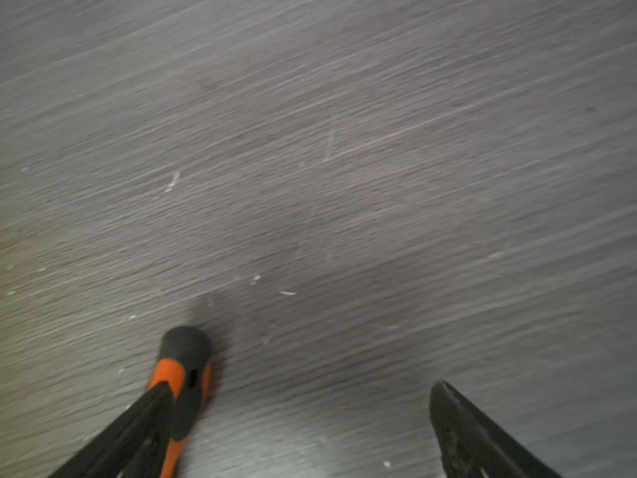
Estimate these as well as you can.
Input: is there a handle here
True or false?
Output: true
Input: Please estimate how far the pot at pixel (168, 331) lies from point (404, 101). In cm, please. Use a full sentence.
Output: I can't spot any pot.
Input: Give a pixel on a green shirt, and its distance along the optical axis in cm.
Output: I don't see a green shirt.
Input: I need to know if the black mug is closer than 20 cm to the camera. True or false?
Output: This photo doesn't show any black mug.
